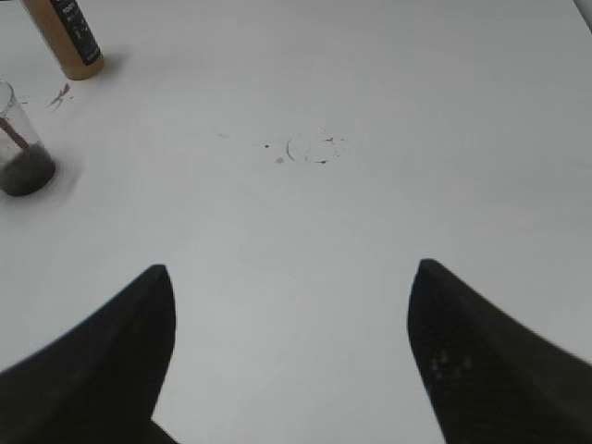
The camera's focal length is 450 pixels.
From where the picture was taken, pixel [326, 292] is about 35.3 cm away.
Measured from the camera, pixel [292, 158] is 43.6 cm away.
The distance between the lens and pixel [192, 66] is 53.4 cm.
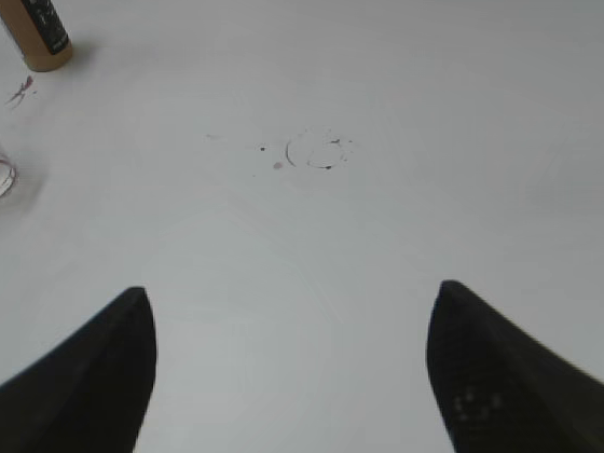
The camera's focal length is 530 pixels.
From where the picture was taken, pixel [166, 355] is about 35.2 cm away.
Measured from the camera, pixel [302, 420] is 32.1 cm away.
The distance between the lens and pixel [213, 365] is 34.5 cm.
